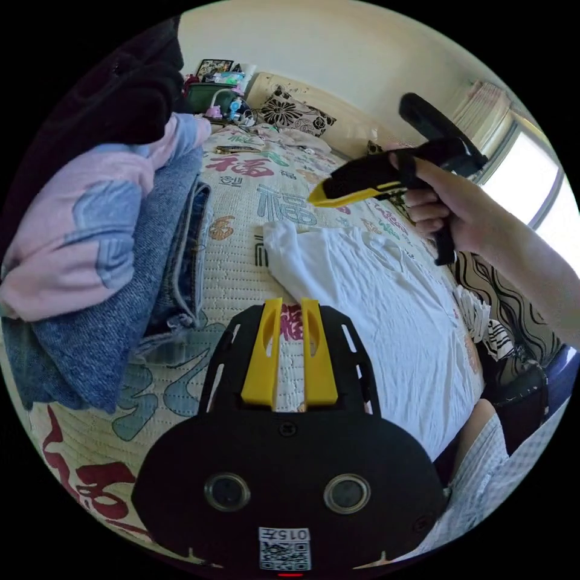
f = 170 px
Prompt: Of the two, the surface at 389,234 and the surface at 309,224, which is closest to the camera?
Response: Should be the surface at 309,224.

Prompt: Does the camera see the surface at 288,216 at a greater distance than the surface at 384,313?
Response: Yes

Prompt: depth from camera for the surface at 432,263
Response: Roughly 34.7 inches.

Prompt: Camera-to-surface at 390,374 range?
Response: It's 12.2 inches away.

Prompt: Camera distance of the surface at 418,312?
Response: 18.2 inches, roughly.

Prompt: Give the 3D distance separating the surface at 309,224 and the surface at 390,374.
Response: Just about 17.9 inches.

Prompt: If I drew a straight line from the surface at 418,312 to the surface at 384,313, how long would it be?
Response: Straight line: 7.4 inches.

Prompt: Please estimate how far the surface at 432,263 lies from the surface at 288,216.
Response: About 40.2 inches, straight-line.

